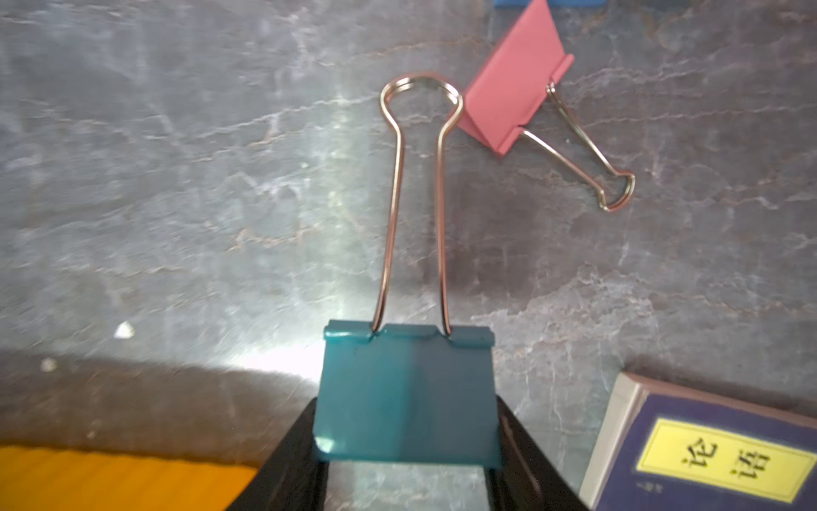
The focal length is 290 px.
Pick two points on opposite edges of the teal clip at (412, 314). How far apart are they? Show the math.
Physical size ~ 14.8 cm
Endpoints: (406, 461), (423, 73)
Size in pixels = sqrt((423 - 406)**2 + (461 - 73)**2) = 388 px
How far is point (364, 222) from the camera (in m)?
0.150
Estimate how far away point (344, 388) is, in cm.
8.3
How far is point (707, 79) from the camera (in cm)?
14.0
